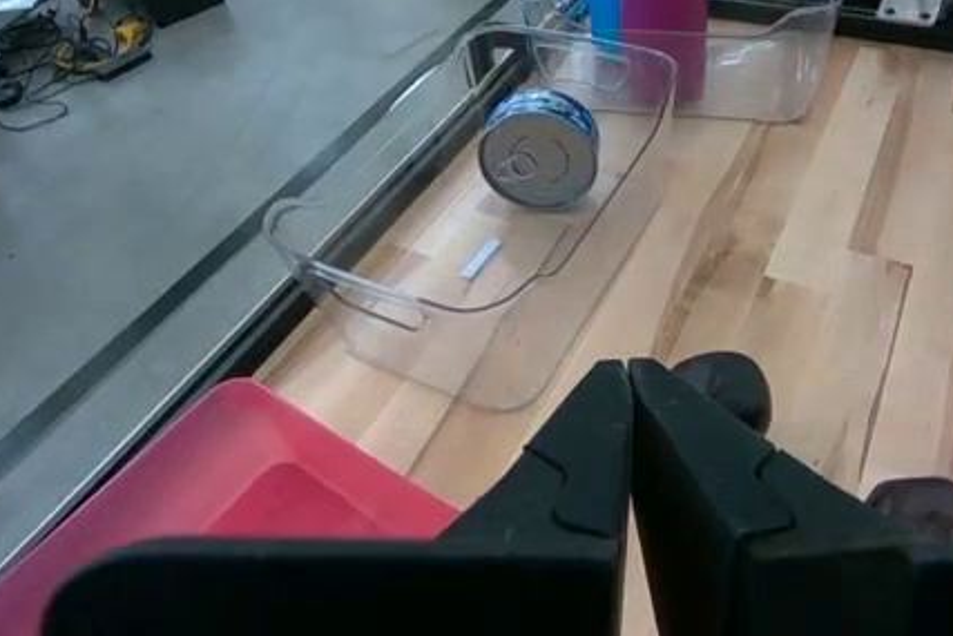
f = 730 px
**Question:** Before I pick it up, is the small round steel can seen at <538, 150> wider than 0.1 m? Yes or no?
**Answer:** No.

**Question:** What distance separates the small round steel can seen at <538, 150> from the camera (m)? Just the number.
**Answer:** 0.508

